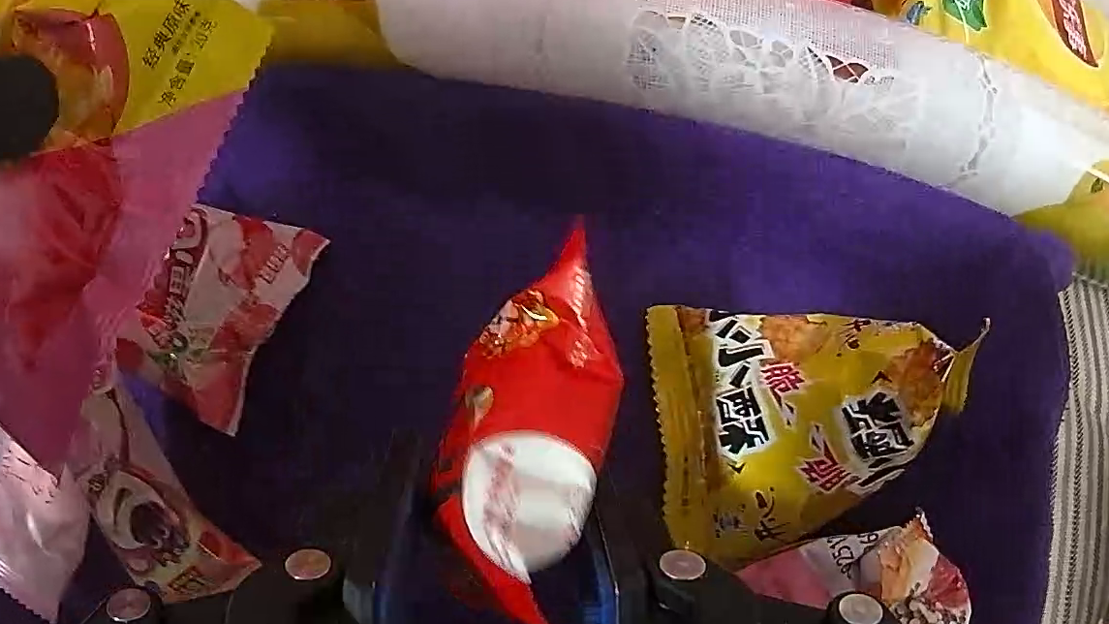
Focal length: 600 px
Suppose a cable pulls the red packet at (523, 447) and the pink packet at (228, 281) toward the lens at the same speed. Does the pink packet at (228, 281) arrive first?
No.
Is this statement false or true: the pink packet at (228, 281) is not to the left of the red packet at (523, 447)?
False.
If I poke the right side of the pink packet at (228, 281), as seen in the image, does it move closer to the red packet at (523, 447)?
No.
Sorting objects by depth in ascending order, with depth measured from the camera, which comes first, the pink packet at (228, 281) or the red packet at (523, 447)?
The red packet.
